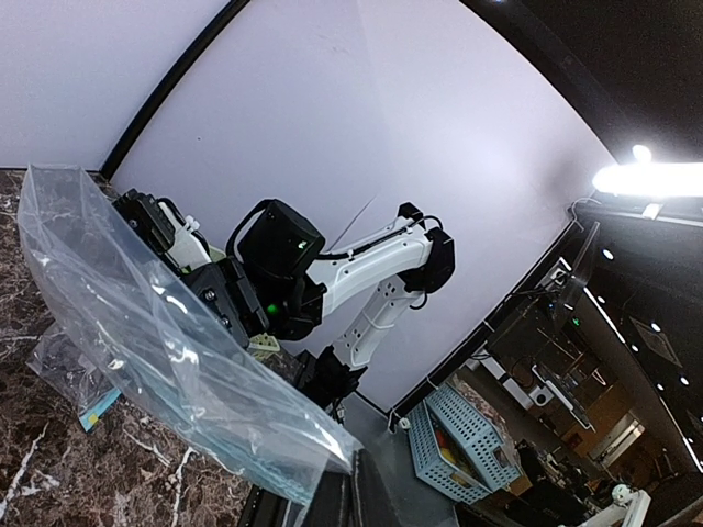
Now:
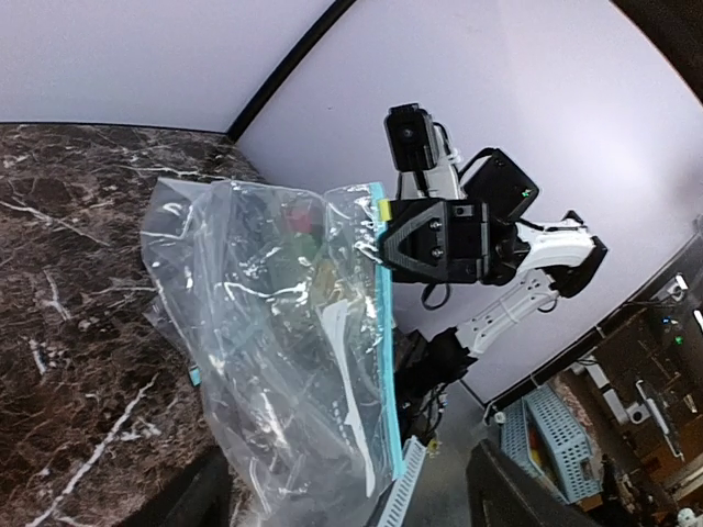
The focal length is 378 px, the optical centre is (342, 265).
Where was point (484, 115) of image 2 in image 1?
[350, 132]
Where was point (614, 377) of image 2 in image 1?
[513, 366]
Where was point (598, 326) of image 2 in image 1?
[485, 321]
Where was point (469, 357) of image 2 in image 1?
[353, 371]
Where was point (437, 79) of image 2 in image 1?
[303, 101]
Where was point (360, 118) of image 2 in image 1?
[229, 145]
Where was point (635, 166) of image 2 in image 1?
[504, 165]
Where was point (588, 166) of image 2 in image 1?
[456, 170]
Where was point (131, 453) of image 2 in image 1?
[34, 508]
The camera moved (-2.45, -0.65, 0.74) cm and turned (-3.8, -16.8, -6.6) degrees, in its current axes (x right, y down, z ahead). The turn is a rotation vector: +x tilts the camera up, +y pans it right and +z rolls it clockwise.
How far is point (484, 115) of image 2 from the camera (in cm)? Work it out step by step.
In image 1: (350, 132)
Lens distortion: too large to triangulate
Depth by eye: about 75.9 cm
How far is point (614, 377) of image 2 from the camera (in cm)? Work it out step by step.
In image 1: (513, 366)
Lens distortion: too large to triangulate
Depth by eye: about 70.4 cm
